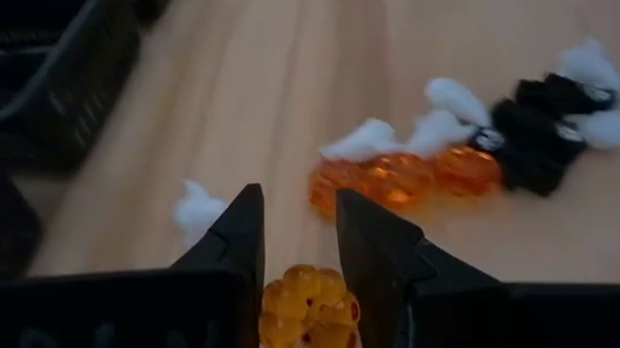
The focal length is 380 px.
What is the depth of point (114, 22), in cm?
18.3
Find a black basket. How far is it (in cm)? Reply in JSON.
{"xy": [25, 26], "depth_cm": 23.5}
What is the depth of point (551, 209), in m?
0.134
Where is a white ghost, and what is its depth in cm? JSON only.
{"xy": [449, 96], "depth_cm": 15.5}
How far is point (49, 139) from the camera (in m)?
0.150
